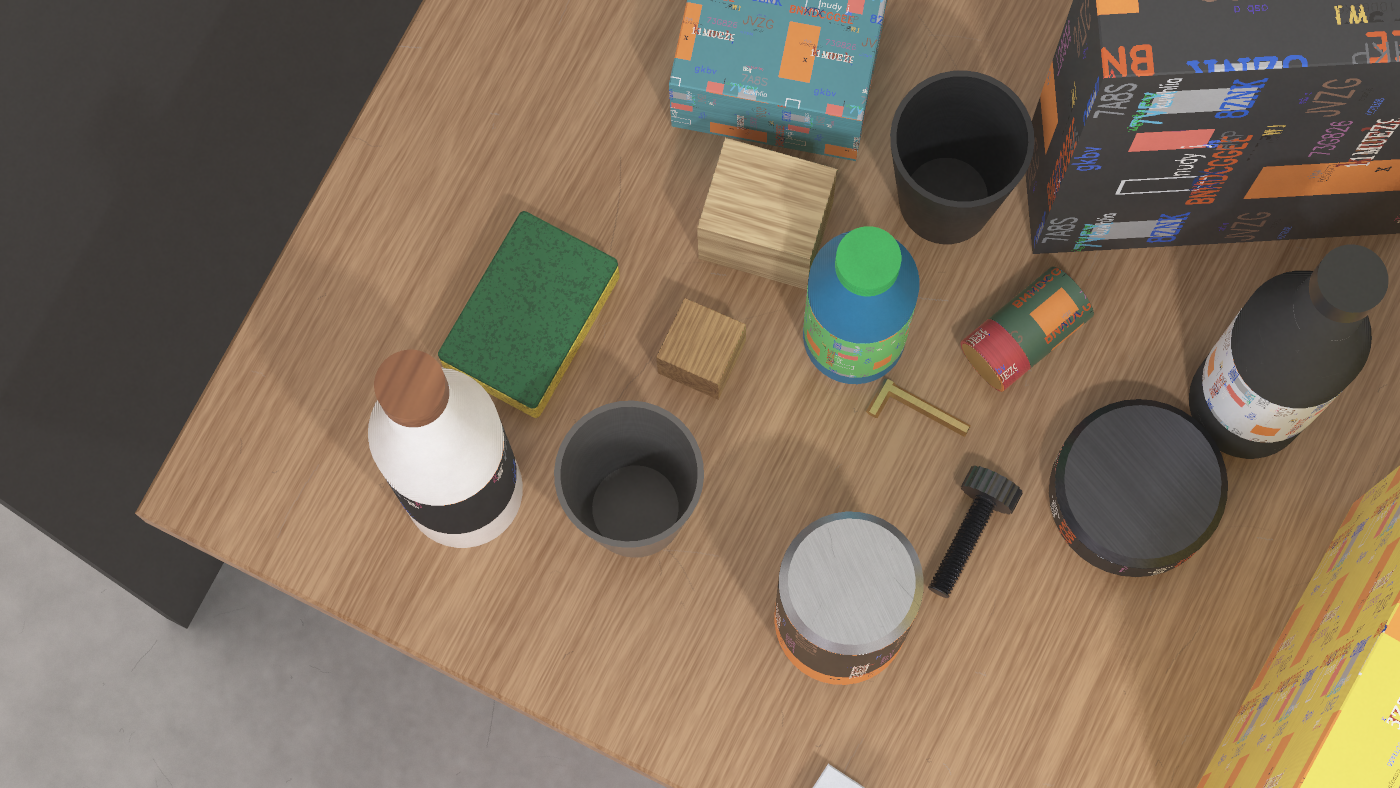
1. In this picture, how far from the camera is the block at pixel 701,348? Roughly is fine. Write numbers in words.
Four feet.
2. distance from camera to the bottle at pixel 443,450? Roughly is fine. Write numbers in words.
Four feet.
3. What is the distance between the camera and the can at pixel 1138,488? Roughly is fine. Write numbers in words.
Four feet.
